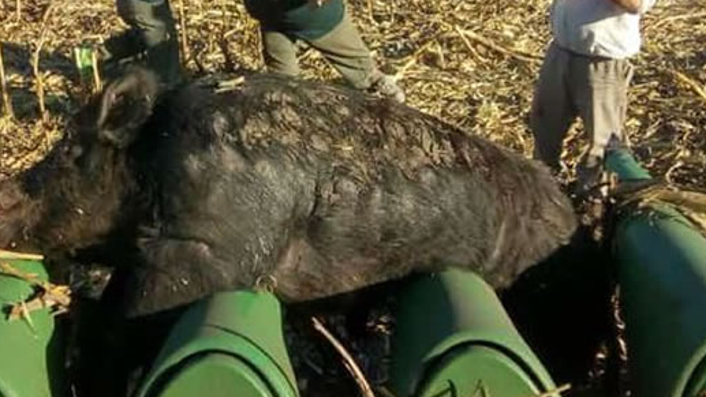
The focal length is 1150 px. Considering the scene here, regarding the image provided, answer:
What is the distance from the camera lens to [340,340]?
4981 millimetres

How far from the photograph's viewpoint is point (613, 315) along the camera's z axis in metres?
4.63

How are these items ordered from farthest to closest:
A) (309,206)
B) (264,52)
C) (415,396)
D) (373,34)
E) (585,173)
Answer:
(373,34) → (264,52) → (585,173) → (309,206) → (415,396)

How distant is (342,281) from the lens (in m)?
4.26

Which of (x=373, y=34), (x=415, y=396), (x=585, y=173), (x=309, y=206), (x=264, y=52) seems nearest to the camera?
(x=415, y=396)

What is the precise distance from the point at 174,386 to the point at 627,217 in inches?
79.5

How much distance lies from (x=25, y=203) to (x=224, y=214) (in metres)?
0.90

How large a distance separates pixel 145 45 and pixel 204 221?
518 centimetres

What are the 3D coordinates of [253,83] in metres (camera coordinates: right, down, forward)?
(-0.37, -0.43, 4.25)

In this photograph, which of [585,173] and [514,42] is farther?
[514,42]

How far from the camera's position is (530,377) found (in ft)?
11.1

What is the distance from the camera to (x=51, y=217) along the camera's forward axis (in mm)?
4322

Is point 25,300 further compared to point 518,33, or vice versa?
point 518,33

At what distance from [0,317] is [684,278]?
7.23 feet

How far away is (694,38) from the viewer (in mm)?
9660

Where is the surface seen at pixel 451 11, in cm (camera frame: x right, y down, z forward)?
(89, -169, 1033)

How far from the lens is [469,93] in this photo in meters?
8.83

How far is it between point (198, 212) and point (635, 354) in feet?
5.03

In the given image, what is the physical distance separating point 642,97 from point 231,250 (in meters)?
5.37

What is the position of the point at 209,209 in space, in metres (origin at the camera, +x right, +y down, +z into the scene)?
(-0.50, 0.04, 3.95)

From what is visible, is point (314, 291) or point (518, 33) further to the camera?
point (518, 33)

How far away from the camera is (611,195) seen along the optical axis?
4.72 meters

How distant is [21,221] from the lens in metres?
4.32
